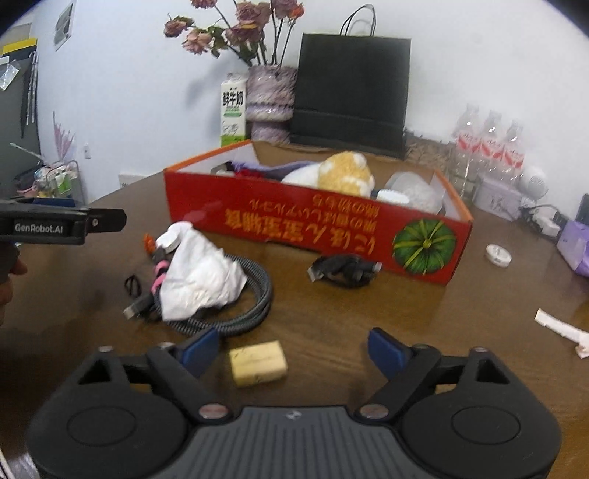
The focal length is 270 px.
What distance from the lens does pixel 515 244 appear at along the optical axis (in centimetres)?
34.5

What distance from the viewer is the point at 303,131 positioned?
577 mm

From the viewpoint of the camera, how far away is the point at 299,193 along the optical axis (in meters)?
0.24

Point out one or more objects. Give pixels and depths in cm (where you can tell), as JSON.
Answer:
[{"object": "yellow block", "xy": [258, 362], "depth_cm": 15.2}, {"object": "black clip", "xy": [344, 269], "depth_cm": 24.2}, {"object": "coiled cable", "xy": [243, 310]}, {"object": "red box", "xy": [317, 225], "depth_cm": 25.1}]

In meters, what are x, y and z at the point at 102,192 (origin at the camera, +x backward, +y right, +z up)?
(-1.263, -1.121, 0.430)

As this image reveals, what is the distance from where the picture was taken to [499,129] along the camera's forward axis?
449 millimetres

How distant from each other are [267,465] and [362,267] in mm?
209

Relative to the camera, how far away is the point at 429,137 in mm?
468

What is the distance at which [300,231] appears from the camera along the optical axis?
0.858 feet

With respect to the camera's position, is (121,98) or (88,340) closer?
(88,340)

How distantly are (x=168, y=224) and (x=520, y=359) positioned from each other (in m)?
0.41

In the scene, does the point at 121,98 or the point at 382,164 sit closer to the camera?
the point at 382,164

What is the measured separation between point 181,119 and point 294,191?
84.9 centimetres

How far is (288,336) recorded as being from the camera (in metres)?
0.19

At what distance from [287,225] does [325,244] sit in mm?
41

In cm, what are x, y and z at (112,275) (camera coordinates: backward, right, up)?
(-23.0, -18.2, -0.9)

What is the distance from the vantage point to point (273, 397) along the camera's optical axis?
0.482 feet
